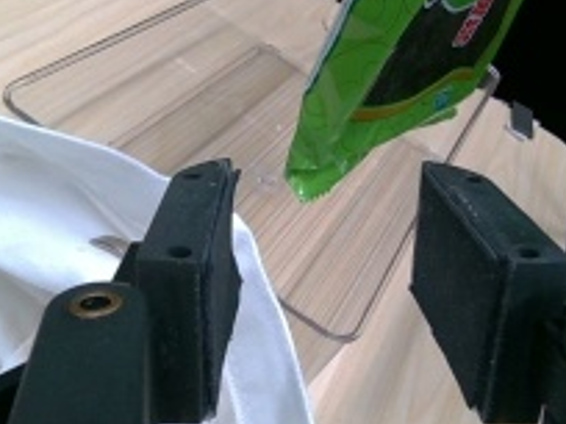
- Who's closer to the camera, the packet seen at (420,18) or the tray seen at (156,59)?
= packet
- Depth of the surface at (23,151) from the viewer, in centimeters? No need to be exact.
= 18
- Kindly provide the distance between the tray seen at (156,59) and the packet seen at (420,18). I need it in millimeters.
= 263
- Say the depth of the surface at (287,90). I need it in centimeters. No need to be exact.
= 43
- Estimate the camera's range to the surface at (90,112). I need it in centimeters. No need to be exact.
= 34
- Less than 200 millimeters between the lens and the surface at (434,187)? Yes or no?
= yes
